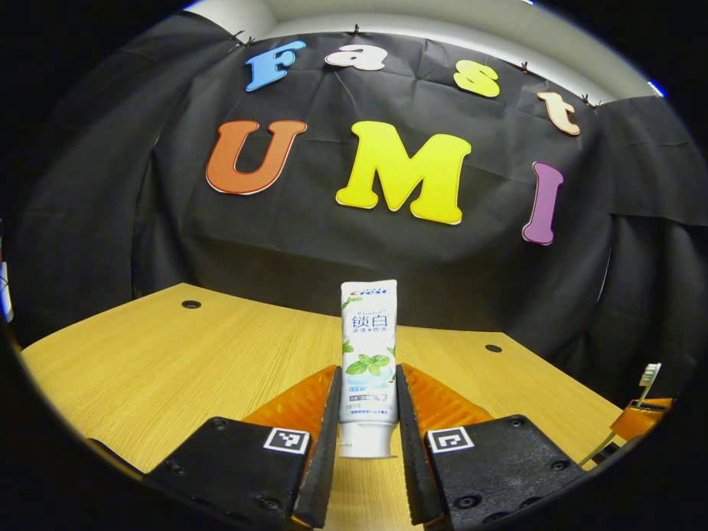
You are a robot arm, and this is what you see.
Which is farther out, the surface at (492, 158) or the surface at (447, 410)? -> The surface at (492, 158)
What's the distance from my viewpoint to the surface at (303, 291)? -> 64 centimetres
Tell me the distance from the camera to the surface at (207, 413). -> 20 centimetres
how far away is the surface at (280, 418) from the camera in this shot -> 8 centimetres
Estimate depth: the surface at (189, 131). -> 53 centimetres
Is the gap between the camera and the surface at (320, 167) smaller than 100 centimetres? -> Yes
